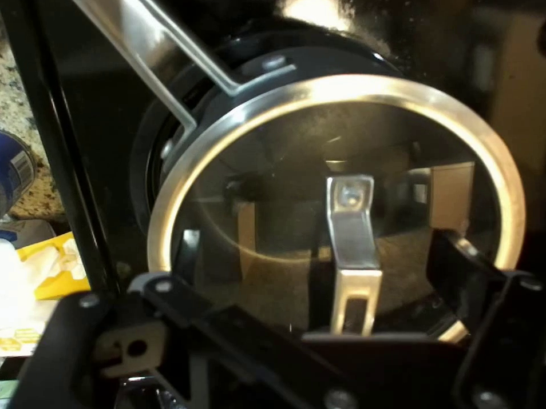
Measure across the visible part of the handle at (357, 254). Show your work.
Physical span ~ 1.7 cm
Endpoints: (334, 256), (378, 254)
Span in the image = sqrt((378 - 334)**2 + (256 - 254)**2) = 44 px
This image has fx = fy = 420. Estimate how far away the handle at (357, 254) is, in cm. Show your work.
Distance = focal length * physical span / span in the image = 420 * 1.7 / 44 = 16.2 cm
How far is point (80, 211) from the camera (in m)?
0.32
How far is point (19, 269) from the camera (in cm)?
35.1
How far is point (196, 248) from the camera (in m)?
0.14
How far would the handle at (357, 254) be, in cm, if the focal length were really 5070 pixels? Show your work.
Distance = focal length * physical span / span in the image = 5070 * 1.7 / 44 = 195.9 cm
